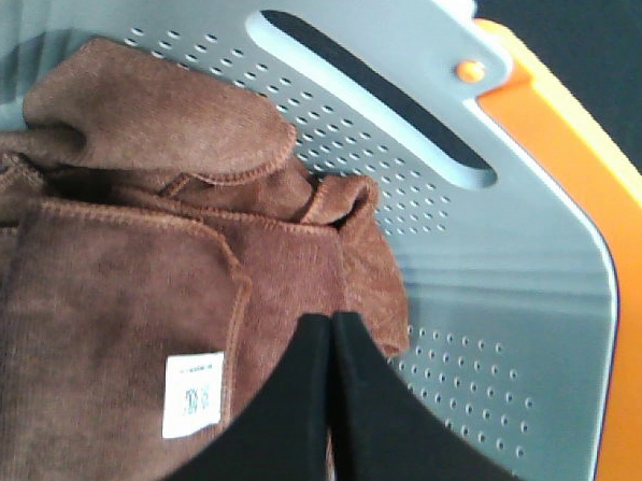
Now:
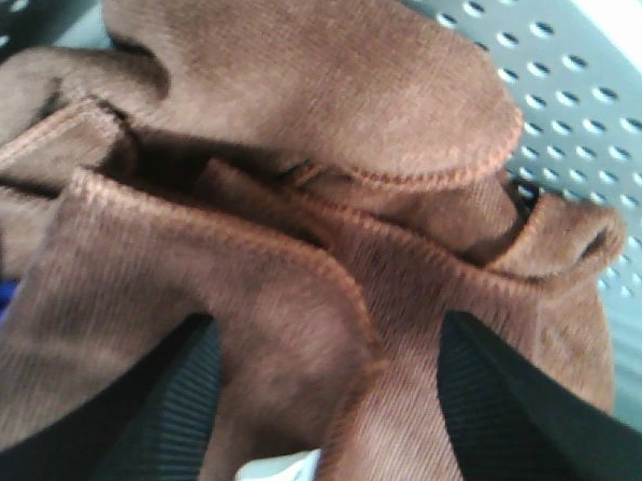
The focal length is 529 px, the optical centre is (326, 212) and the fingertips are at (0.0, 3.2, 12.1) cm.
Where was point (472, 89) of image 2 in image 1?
[261, 117]
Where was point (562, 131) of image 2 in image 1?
[322, 135]
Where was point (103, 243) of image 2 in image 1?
[57, 235]
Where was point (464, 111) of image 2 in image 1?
[259, 130]
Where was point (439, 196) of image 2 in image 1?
[266, 188]
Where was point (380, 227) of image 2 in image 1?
[232, 216]
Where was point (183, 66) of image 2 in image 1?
[91, 127]
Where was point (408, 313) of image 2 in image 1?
[263, 266]
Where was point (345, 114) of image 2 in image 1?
[192, 141]
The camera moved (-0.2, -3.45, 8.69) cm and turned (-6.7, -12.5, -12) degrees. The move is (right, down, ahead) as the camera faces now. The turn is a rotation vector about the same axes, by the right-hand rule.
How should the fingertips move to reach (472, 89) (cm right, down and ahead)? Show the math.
Same point in image 1: (261, 117)
Lens distortion: small
Without the rotation = (261, 117) rotated by (6.7, 12.5, 12) degrees = (404, 52)
Parallax in x = 404 - 472 = -68 px
Pixels from centre = 404 - 326 = 78 px
Depth = (focal length * move right - pixels from centre * move ahead) / parallax = (529 * (-0.2) - 78 * 8.69) / (-68) = (-105.8 - 677.82) / (-68) = -783.62 / (-68) = 11.5 cm
Right of the camera = (x - centre x) * depth / focal length = (472 - 326) * 11.5 / 529 = 3.2 cm
Down from the camera = (y - centre y) * depth / focal length = (89 - 212) * 11.5 / 529 = -2.7 cm
Offset = (right, down, depth) - fingertips = (3.2, -2.7, 11.5) - (0.0, 3.2, 12.1) = (3.2, -5.9, -0.6) cm
Is that point where the fingertips would close? no
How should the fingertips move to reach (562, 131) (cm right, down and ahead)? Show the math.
Same point in image 1: (322, 135)
Lens distortion: small
Without the rotation = (322, 135) rotated by (6.7, 12.5, 12) degrees = (464, 81)
Parallax in x = 464 - 562 = -98 px
Pixels from centre = 464 - 326 = 138 px
Depth = (focal length * move right - pixels from centre * move ahead) / parallax = (529 * (-0.2) - 138 * 8.69) / (-98) = (-105.8 - 1199.22) / (-98) = -1305.02 / (-98) = 13.3 cm
Right of the camera = (x - centre x) * depth / focal length = (562 - 326) * 13.3 / 529 = 5.9 cm
Down from the camera = (y - centre y) * depth / focal length = (131 - 212) * 13.3 / 529 = -2.0 cm
Offset = (right, down, depth) - fingertips = (5.9, -2.0, 13.3) - (0.0, 3.2, 12.1) = (5.9, -5.2, 1.2) cm
Is that point where the fingertips would close? no
